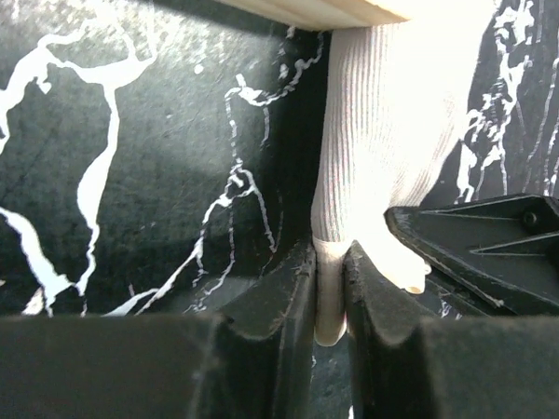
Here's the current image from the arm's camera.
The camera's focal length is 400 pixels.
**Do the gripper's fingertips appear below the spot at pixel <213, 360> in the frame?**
No.

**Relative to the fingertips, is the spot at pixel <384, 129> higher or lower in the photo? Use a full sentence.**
The spot at pixel <384, 129> is higher in the photo.

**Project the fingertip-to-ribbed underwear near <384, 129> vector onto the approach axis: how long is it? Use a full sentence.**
Looking down the gripper's axis, the fingertips are behind the ribbed underwear near <384, 129> by 0.029 m.

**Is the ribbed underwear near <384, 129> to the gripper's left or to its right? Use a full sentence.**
In this image, the ribbed underwear near <384, 129> sits on the gripper's right.

